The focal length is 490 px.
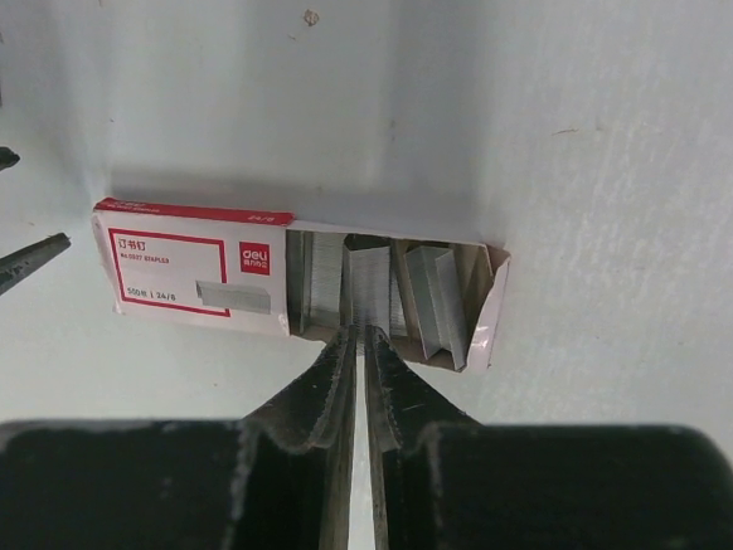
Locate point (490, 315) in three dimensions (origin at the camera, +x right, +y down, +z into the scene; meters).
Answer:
(0.035, 0.011, 0.137)

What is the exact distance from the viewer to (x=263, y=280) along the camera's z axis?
14.7 cm

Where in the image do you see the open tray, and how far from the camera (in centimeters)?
[484, 316], 13.7 centimeters

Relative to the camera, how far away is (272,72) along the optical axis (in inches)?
5.28

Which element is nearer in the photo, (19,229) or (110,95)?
(110,95)

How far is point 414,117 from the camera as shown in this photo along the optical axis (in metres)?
0.130

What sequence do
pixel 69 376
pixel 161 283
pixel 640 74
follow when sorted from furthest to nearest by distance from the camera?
pixel 69 376 > pixel 161 283 > pixel 640 74

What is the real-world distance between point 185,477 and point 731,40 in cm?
13.7

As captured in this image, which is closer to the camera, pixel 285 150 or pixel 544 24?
pixel 544 24

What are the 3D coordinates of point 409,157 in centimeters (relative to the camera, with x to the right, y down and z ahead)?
(1.2, -3.2, 13.4)

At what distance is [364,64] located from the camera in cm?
12.8

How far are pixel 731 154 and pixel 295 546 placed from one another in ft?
0.418

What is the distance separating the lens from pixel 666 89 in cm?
11.5

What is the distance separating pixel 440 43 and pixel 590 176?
51 mm

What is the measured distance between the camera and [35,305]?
0.623 ft

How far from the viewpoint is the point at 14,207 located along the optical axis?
0.174 meters

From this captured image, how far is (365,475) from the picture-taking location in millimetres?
184

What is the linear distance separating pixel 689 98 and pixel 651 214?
0.092 ft
